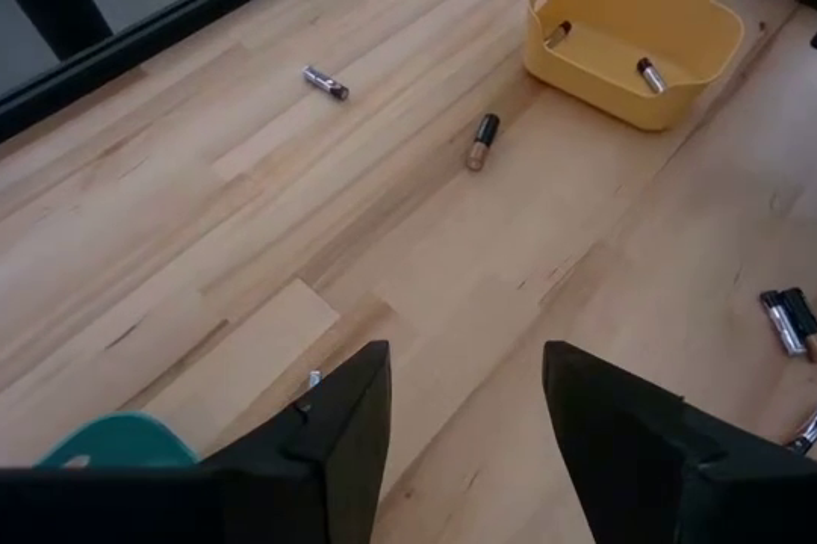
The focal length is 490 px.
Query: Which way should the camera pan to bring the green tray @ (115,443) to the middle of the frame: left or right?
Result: left
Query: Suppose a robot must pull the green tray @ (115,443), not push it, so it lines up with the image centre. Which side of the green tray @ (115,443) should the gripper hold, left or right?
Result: right
